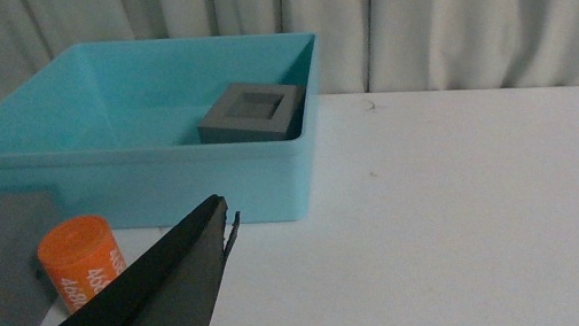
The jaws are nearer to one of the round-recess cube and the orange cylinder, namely the orange cylinder.
